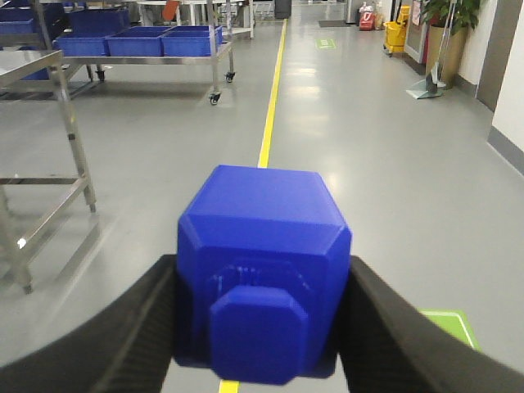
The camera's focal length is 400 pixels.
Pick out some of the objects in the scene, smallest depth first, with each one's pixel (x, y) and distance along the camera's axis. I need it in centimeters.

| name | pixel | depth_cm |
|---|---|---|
| metal rack | [15, 65] | 146.6 |
| blue plastic crate | [137, 41] | 339.3 |
| blue plastic crate | [73, 44] | 348.3 |
| metal dustpan | [431, 87] | 351.5 |

